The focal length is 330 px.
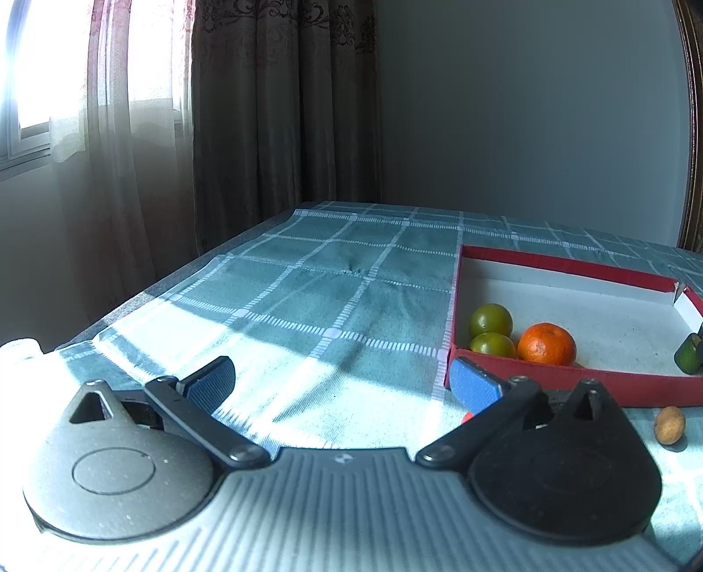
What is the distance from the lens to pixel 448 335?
0.838 ft

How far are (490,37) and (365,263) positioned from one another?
1.145 m

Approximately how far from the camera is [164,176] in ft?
2.176

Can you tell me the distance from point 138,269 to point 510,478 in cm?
76.2

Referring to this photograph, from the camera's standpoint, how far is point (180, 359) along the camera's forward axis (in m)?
0.226

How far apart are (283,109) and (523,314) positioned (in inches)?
30.71

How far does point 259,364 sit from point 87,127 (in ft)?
2.189

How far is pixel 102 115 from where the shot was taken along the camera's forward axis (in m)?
0.484

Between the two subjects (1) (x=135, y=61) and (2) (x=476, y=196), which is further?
(2) (x=476, y=196)

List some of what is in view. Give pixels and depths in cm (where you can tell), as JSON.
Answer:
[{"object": "window", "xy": [27, 88]}, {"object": "sheer curtain", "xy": [132, 132], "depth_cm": 56.5}, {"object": "tablecloth", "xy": [308, 308], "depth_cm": 29.7}]

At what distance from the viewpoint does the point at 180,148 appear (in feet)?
2.164

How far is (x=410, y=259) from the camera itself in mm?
394

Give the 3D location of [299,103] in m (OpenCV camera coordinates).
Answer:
(-0.138, -0.544, 0.899)

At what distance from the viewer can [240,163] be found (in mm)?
806

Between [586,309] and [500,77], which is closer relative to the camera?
[586,309]

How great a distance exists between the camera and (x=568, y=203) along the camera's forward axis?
98.1 cm

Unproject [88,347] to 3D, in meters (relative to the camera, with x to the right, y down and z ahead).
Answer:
(-0.235, 0.061, 0.227)

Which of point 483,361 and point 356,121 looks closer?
point 483,361
